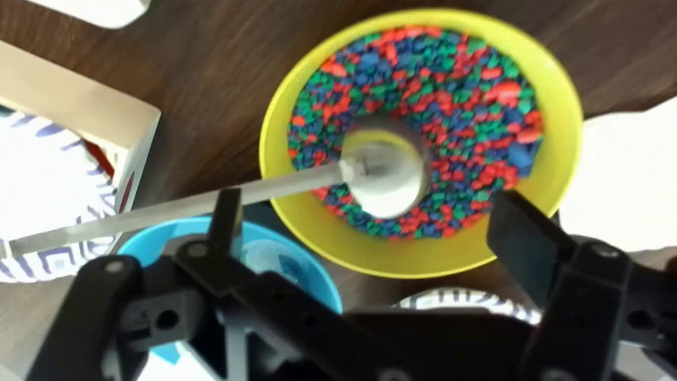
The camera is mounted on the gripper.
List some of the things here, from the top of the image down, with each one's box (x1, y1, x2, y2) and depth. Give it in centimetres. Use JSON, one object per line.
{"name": "yellow bowl", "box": [259, 9, 583, 279], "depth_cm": 23.9}
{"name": "colorful pebble", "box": [288, 26, 543, 239], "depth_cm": 27.1}
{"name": "white paper", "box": [560, 102, 677, 251], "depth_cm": 32.4}
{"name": "blue bowl", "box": [117, 216, 342, 364], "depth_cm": 35.8}

